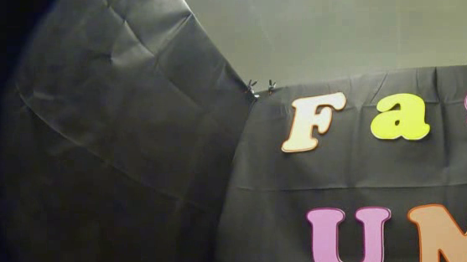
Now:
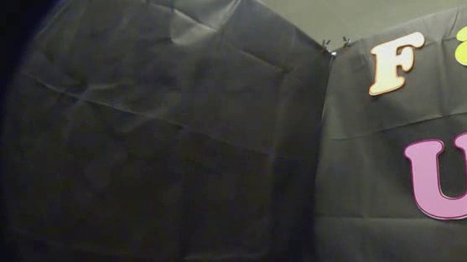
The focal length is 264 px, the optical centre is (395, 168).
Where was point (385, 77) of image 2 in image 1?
[299, 135]
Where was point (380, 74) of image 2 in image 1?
[295, 130]
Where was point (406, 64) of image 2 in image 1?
[322, 126]
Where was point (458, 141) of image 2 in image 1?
[358, 214]
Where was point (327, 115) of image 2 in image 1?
[238, 161]
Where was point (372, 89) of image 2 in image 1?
[285, 146]
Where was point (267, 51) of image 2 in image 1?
[196, 87]
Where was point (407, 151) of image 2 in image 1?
[310, 216]
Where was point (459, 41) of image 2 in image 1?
[378, 111]
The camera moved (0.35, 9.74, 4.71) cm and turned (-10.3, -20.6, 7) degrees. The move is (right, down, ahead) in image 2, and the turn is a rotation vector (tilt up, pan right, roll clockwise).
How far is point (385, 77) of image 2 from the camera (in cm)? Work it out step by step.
In image 1: (299, 135)
Lens distortion: too large to triangulate
Depth by eye ≈ 101.3 cm
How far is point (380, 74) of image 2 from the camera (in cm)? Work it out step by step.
In image 1: (295, 130)
Lens distortion: too large to triangulate
Depth by eye ≈ 103.2 cm
